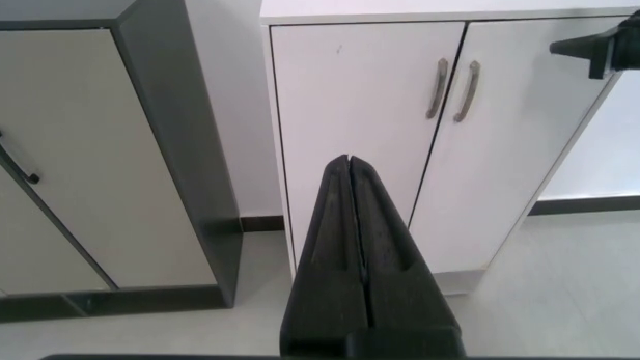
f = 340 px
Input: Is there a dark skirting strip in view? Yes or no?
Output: yes
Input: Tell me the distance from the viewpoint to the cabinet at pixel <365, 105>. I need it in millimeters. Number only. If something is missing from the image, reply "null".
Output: 544
